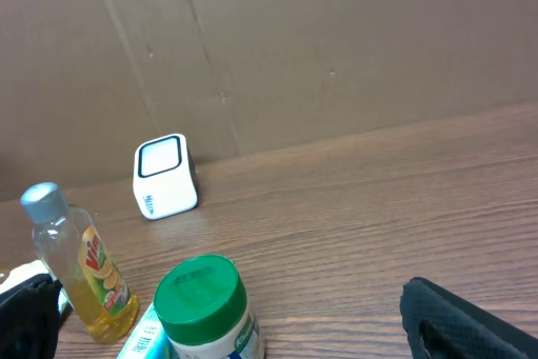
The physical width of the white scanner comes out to 3.7 inches.
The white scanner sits 20.1 inches from the camera.
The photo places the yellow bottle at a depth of 12.0 inches.
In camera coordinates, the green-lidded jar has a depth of 9.2 inches.
